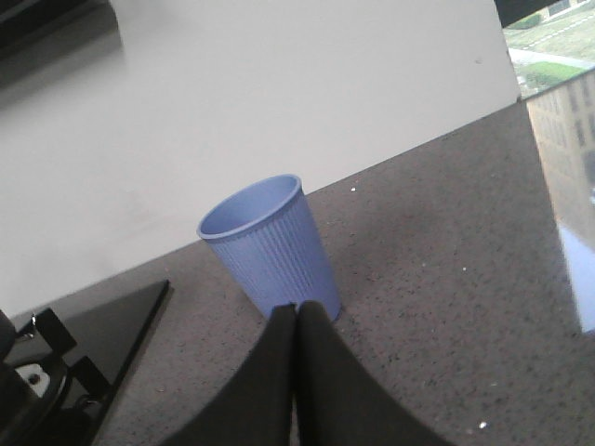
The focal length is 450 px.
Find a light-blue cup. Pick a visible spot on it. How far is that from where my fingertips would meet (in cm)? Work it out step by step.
Where the fingertips would meet: pixel (303, 336), depth ≈ 11.7 cm
Light-blue cup: pixel (261, 231), depth ≈ 28.8 cm
Ahead = object depth - fingertip depth = 28.8 - 11.7 = 17.1 cm
Right of the fingertips ≈ -2.6 cm
Down from the fingertips ≈ -2.0 cm
Total distance = √(ahead² + right² + down²) = √(17.1² + (-2.6)² + (-2.0)²) = 17.4 cm
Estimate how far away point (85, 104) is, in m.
0.567
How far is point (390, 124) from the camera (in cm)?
57.9
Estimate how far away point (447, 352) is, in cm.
27.1
